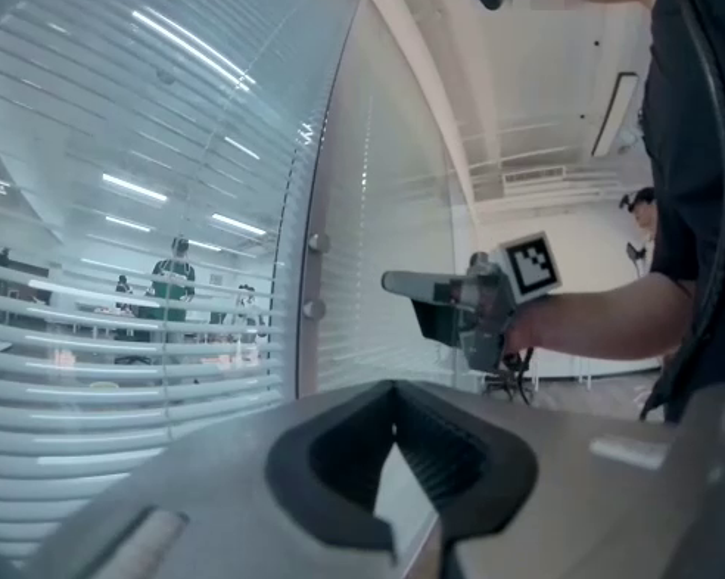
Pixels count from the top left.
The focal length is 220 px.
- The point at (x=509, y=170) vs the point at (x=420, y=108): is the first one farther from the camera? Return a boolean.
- True
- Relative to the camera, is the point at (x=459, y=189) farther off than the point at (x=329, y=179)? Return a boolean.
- True
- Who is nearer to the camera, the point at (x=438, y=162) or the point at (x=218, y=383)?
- The point at (x=218, y=383).
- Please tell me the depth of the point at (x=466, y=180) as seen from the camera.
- 246.2 centimeters.
